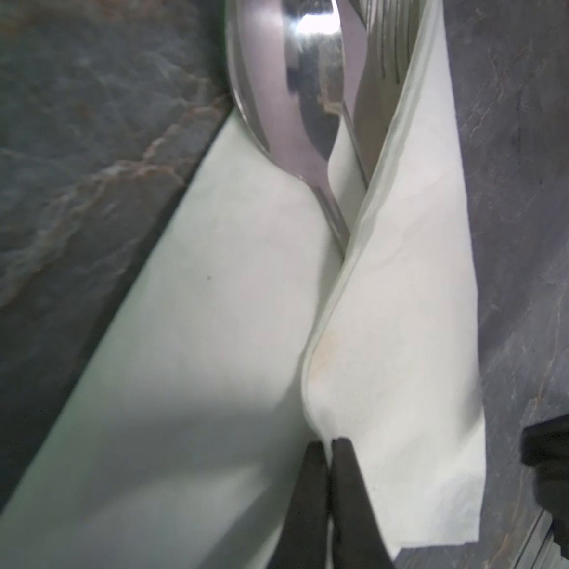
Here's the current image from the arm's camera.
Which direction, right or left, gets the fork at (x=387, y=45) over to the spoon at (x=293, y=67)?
Left
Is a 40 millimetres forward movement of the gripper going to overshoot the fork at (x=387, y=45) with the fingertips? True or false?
False
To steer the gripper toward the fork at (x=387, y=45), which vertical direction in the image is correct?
Up
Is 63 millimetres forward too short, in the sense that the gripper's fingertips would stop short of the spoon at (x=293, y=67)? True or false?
False
